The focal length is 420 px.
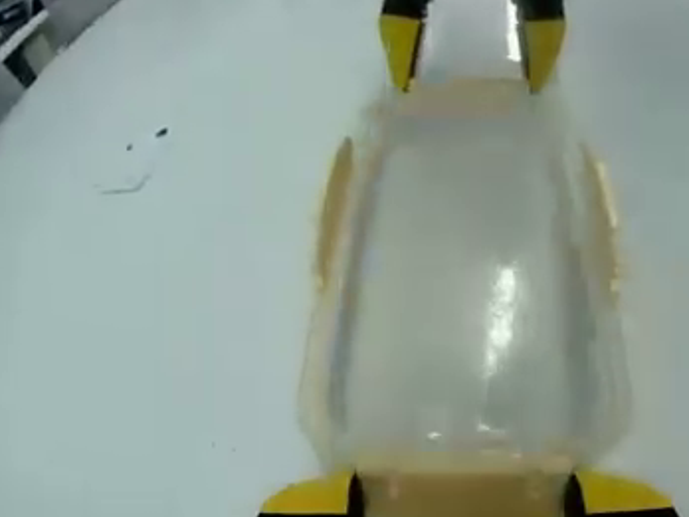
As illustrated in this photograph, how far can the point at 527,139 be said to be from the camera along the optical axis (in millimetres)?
204

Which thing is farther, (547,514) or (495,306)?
(495,306)

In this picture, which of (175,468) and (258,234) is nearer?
(175,468)

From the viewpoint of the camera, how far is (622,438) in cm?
12.3

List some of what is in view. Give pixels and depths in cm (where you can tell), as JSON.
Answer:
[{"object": "clear plastic container", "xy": [470, 298]}, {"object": "round white table", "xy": [113, 337], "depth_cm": 21.1}]

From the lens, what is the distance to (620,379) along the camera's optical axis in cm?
13.5

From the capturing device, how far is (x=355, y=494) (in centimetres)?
9.6

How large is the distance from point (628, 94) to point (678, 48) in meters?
0.116

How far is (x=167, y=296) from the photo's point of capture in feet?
0.705

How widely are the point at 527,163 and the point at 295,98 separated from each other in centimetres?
16.8

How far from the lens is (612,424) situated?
0.415 feet

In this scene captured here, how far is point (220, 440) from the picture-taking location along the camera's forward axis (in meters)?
0.166

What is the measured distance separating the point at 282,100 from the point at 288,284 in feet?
0.498

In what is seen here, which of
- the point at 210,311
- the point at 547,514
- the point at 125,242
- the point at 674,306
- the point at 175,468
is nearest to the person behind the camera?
the point at 547,514

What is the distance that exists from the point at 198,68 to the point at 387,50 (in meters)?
0.245

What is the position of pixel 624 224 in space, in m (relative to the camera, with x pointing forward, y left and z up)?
(0.170, -0.133, 0.018)

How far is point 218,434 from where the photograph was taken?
168mm

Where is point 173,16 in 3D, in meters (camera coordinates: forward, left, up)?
(0.502, 0.274, 0.340)
